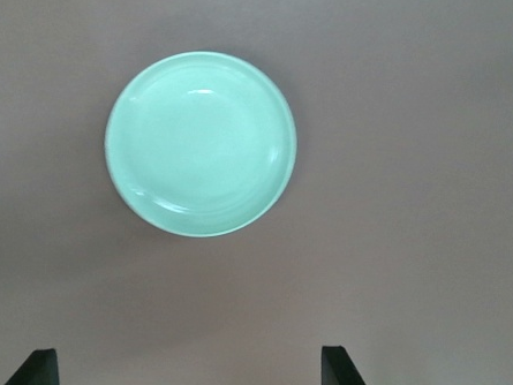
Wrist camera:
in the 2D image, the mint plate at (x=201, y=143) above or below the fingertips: above
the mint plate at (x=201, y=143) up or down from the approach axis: up
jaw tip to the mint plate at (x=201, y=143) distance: 345 mm
